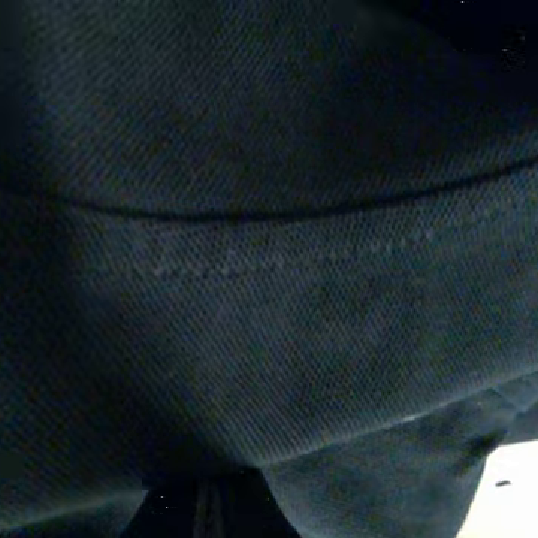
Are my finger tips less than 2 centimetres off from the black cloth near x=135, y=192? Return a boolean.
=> false
